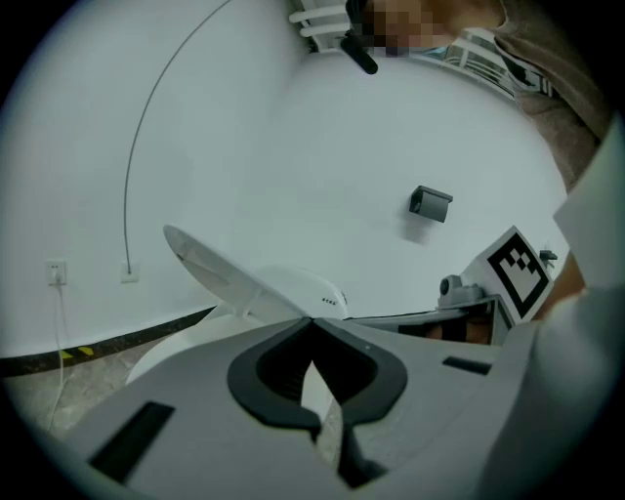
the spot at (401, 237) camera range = 66 centimeters
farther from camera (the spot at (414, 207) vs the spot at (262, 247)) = the spot at (262, 247)
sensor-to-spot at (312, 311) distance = 45 centimeters
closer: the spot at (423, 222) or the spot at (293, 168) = the spot at (423, 222)
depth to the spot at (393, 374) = 4 centimeters
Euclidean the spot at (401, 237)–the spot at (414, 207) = 16 centimeters
